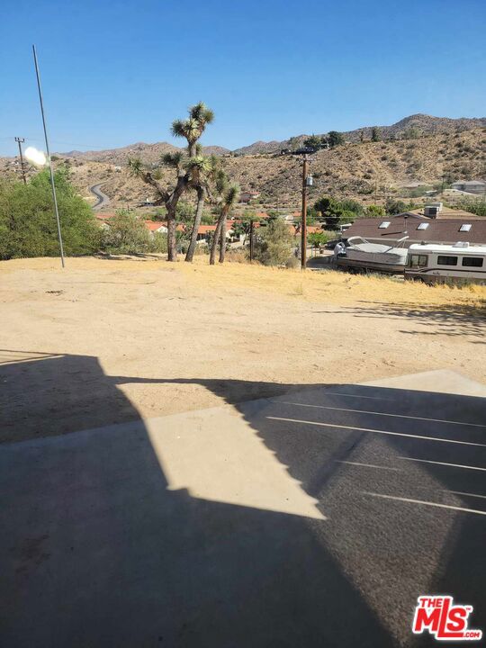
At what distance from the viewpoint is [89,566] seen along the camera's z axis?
3336mm

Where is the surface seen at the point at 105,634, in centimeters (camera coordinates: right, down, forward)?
(-88, 198, 279)

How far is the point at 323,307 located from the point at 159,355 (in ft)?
24.9

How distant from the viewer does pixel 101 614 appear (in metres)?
2.93

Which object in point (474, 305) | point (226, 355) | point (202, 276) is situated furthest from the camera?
point (202, 276)

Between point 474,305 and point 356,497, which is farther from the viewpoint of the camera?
point 474,305

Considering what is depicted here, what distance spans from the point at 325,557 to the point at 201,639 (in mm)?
1156

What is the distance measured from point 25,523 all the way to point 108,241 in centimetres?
3611

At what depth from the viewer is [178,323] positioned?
11852 millimetres

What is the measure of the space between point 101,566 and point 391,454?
10.8 ft

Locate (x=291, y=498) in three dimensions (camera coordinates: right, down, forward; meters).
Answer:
(0.46, 1.68, 4.21)

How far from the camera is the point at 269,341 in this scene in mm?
10070

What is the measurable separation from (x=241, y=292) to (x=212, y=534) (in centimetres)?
1456

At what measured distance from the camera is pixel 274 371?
7.99m

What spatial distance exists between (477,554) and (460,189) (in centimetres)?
8051

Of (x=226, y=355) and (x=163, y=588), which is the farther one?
(x=226, y=355)

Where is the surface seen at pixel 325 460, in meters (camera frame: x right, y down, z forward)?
(0.92, 1.53, 4.90)

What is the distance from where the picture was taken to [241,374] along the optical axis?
7.80 m

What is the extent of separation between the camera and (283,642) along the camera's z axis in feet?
9.04

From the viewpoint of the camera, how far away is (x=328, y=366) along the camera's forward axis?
8.26 m

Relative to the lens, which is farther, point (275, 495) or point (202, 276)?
point (202, 276)

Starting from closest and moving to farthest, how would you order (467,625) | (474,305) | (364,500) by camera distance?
(467,625)
(364,500)
(474,305)

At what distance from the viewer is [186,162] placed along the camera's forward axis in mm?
26125
